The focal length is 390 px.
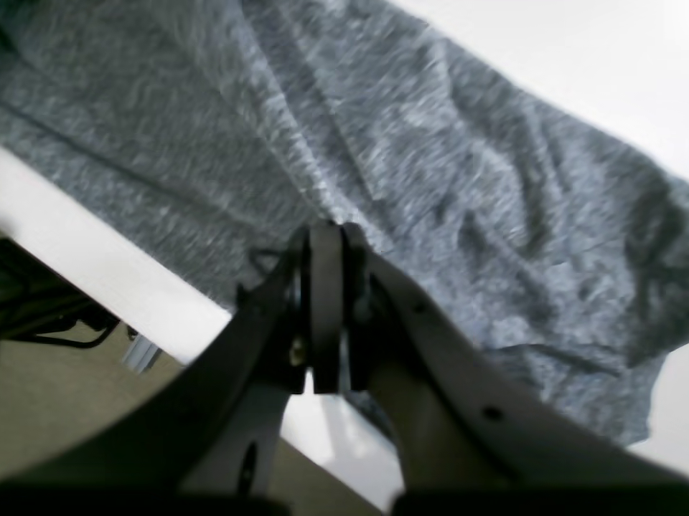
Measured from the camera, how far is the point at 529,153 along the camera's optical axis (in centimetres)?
20.6

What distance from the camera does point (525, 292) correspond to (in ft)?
0.711

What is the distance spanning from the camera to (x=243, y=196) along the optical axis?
0.220 meters

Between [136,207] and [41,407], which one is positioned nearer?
[136,207]

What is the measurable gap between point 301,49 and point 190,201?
101 millimetres

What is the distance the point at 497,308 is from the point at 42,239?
0.265 m

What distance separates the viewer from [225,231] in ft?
0.739

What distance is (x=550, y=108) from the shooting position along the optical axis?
0.669 feet

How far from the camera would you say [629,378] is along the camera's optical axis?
0.227 meters

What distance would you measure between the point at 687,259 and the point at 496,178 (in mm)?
107

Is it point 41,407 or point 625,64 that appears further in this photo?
point 41,407

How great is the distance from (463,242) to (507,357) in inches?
2.78

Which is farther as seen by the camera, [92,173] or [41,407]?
[41,407]

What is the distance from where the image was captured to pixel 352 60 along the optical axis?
199 millimetres

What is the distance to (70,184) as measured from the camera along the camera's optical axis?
218mm

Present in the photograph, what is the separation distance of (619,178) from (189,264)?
242 mm

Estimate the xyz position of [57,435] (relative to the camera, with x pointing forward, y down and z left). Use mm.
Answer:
(1109, 513, 830)

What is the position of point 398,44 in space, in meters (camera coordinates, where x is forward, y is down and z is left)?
(0.195, -0.106, -0.027)

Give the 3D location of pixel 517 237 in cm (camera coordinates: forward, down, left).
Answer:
(21.3, -1.1, -9.3)

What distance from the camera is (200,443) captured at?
0.051 m

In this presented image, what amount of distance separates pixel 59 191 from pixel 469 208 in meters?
0.231
